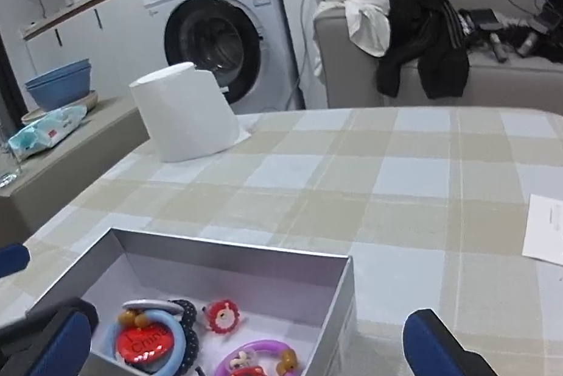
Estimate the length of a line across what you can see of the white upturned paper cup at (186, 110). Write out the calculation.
Physical span ≈ 11.8 cm
Endpoints: (146, 129), (223, 95)
Span in pixels = √((223 − 146)² + (129 − 95)²) = 84 px
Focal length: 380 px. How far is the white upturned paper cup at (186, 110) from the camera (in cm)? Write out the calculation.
Depth = focal length × physical span / span in pixels = 380 × 11.8 / 84 = 53.4 cm
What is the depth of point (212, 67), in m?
1.543
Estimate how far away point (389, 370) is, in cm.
18.9
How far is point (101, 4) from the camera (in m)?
1.613
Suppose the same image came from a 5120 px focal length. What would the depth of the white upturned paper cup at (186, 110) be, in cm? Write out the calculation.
Depth = focal length × physical span / span in pixels = 5120 × 11.8 / 84 = 719.2 cm
